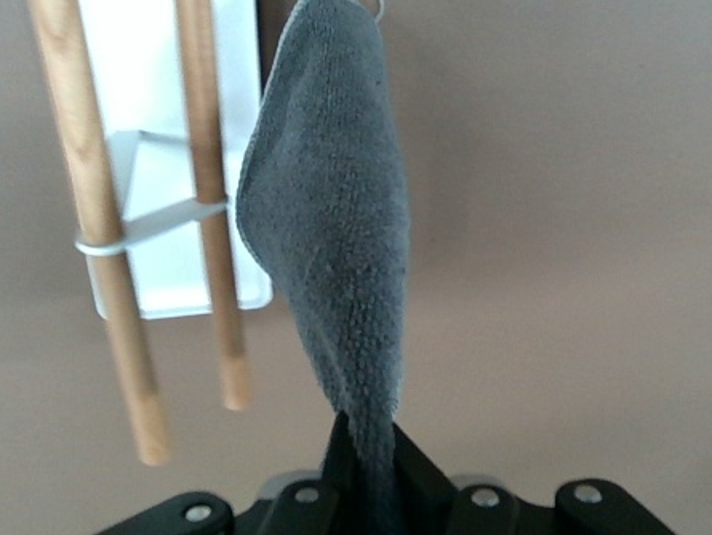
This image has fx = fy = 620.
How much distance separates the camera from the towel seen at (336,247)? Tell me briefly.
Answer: Close to 0.150 metres.
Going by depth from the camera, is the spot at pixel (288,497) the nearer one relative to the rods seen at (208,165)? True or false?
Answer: true
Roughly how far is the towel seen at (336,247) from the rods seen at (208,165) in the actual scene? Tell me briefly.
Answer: Estimated: 0.135 metres.
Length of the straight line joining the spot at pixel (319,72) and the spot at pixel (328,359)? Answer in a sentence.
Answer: The distance is about 0.085 metres.
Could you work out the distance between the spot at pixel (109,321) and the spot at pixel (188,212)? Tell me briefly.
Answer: Approximately 0.055 metres.
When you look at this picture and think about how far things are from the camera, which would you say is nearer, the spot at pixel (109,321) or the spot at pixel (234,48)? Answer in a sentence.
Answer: Pretty sure it's the spot at pixel (109,321).
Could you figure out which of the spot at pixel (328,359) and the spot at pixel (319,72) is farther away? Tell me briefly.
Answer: Looks like the spot at pixel (319,72).
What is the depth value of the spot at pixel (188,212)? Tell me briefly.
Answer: Somewhere near 0.262 metres.
